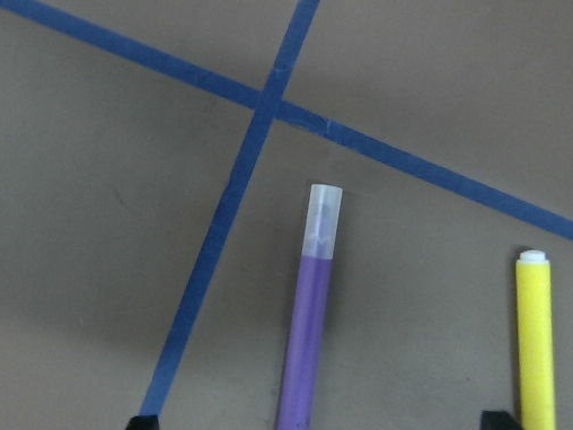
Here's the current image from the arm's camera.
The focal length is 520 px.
Estimate how far from the lens the point at <50, 185> is. Use cm. Roughly is fine. -> 25 centimetres.
dist the point at <50, 185> to the point at <345, 44>, in cm? Roughly is fine. -> 16 centimetres.
Quick one: depth of the point at <55, 341>, in cm? Roughly is fine. -> 25 centimetres.
I want to know how far the point at <505, 261> is from the camera. Use cm. Roughly is fine. -> 27 centimetres.
What distance separates the point at <560, 414> from the camera, in cm? Roughly is fine. -> 27 centimetres.
What's the camera's distance to the point at <28, 86>, in cm? Roughly is fine. -> 25 centimetres.
depth from camera for the point at <24, 194>
Use cm. Roughly is fine. -> 25 centimetres.
Would the point at <345, 44> be more than 42 centimetres from the camera in this shot? Return a boolean. -> False
